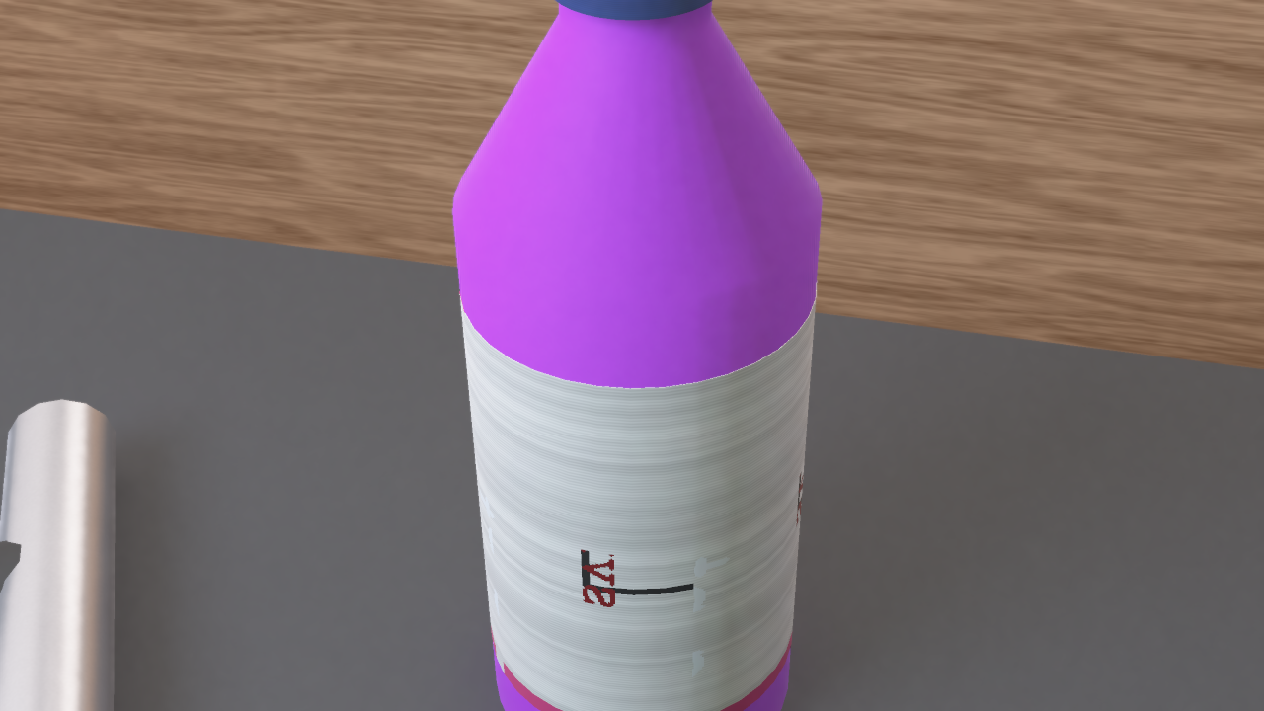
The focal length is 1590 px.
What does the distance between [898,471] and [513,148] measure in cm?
18.7

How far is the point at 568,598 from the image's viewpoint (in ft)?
1.02

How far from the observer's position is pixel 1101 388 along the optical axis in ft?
1.48

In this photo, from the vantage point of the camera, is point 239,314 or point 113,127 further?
point 113,127

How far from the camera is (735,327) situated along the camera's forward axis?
0.899 ft

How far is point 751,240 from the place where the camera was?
27.0 centimetres

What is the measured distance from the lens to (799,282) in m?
0.28

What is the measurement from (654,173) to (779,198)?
0.03 metres

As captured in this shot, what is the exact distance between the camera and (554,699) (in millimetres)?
333

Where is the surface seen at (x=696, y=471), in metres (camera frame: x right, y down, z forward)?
(0.012, 0.021, 0.290)

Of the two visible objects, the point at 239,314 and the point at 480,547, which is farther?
the point at 239,314

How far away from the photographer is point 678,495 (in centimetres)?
29.2

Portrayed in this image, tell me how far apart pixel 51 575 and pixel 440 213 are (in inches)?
21.08

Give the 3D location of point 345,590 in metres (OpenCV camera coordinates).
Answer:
(-0.070, 0.058, 0.390)

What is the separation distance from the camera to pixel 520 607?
0.32m

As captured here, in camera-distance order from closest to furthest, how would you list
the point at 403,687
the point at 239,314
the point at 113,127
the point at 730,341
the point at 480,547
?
the point at 730,341, the point at 403,687, the point at 480,547, the point at 239,314, the point at 113,127

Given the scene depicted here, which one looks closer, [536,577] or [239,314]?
[536,577]

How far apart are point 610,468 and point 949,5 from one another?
1.665ft

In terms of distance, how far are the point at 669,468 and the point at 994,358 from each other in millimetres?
200

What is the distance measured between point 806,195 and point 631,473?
59 mm

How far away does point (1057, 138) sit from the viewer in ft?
2.50

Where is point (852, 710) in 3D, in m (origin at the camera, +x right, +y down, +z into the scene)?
(0.050, 0.080, 0.357)

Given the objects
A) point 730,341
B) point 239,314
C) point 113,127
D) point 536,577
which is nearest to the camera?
point 730,341
